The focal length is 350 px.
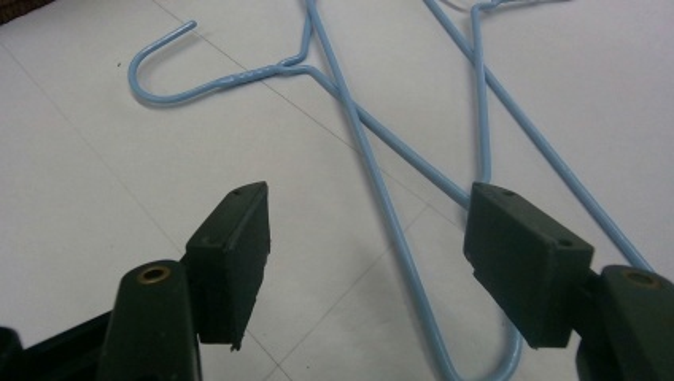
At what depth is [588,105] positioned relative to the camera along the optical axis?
7.37 inches

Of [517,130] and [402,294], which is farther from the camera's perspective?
[517,130]

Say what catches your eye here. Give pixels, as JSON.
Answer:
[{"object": "crossed hangers", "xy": [374, 173]}]

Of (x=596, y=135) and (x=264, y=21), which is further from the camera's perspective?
(x=264, y=21)

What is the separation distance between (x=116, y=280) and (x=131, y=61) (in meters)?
0.139

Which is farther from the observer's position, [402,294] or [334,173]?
[334,173]

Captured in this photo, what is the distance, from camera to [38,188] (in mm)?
166

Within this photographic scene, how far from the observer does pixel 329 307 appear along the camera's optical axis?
5.37 inches

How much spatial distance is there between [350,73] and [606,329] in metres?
0.174

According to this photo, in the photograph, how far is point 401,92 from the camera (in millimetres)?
194

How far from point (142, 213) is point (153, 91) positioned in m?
0.080

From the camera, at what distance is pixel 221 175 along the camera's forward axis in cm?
16.8

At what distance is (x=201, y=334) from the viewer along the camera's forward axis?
0.070 m

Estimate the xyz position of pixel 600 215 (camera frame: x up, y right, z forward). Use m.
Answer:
(-0.011, 0.118, 0.153)

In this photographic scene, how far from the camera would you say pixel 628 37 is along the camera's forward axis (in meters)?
0.215

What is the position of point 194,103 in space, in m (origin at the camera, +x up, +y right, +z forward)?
(0.048, -0.079, 0.191)

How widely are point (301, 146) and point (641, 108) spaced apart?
18.4 cm

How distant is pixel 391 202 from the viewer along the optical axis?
15.9 centimetres
